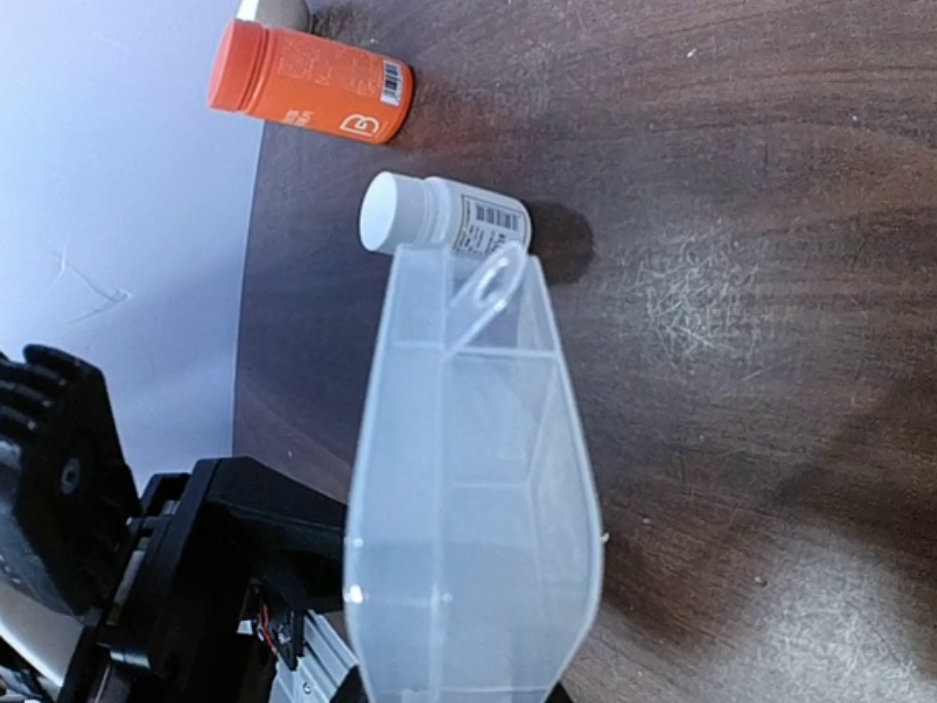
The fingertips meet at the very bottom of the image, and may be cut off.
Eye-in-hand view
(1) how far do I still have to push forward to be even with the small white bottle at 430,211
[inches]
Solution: The small white bottle at 430,211: 5.1 inches.
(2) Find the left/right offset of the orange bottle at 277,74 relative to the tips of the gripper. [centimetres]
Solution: Looks like 8.5 centimetres left.
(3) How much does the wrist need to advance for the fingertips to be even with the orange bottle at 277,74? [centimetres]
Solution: The orange bottle at 277,74 is 22.4 centimetres ahead.
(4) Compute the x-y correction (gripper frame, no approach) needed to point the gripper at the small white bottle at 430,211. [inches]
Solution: You'd move 0.2 inches left and 2.7 inches up.
